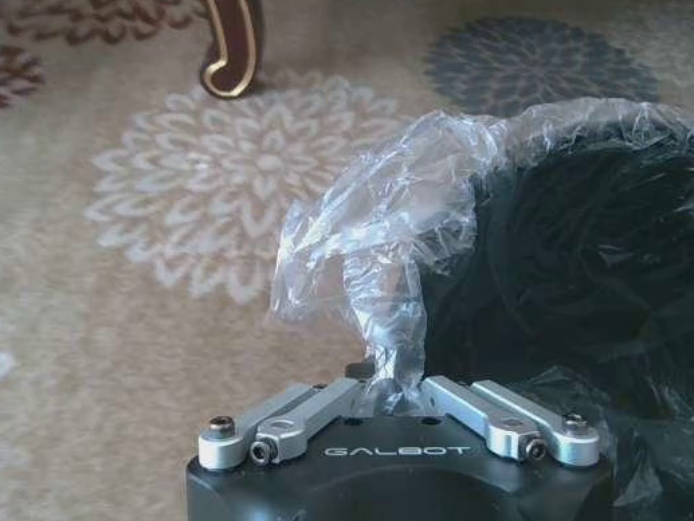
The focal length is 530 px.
1. Depth of point (238, 202) from the viewer? A rough figure will do.
Seen from the camera, point (238, 202) lies at a depth of 26 inches.
2. Report the depth value at point (312, 191). A rough figure will do.
Along the camera's viewing axis, point (312, 191) is 26 inches out.
3. Can you tell how much farther the camera is from point (20, 136) than from point (141, 363)? A rough figure will do.
How much farther point (20, 136) is than point (141, 363) from the camera: 8 inches.
